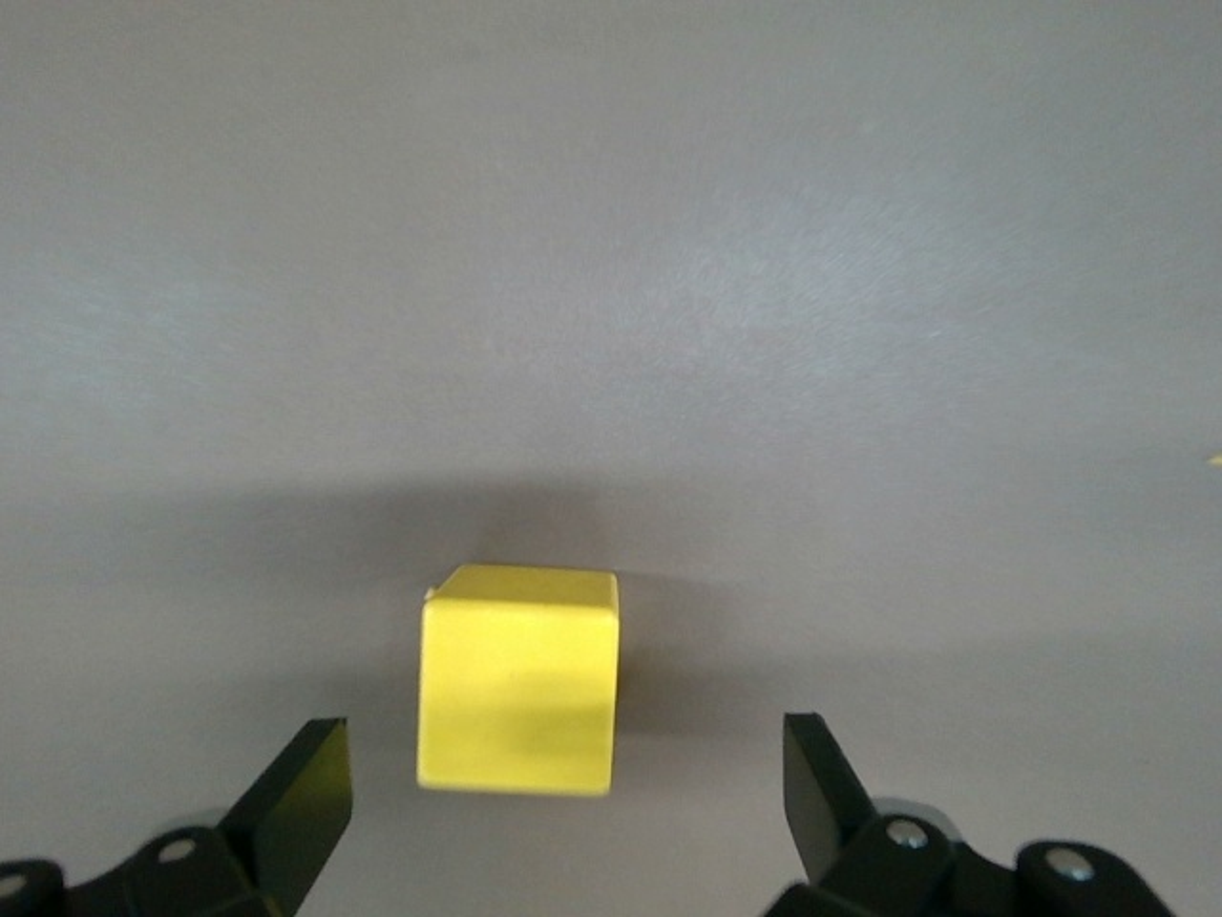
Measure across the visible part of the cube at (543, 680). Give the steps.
True size ≈ 5.0 cm
Opposite edges: (418, 675), (616, 684)
Size in the image = √((616 − 418)² + (684 − 675)²) = 198 px
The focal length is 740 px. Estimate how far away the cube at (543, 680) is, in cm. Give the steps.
Depth = focal length × true size / size in the image = 740 × 5.0 / 198 = 18.7 cm
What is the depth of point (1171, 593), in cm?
22.5
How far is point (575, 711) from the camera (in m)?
0.180
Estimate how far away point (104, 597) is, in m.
0.236
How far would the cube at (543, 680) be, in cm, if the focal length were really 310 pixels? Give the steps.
Depth = focal length × true size / size in the image = 310 × 5.0 / 198 = 7.8 cm
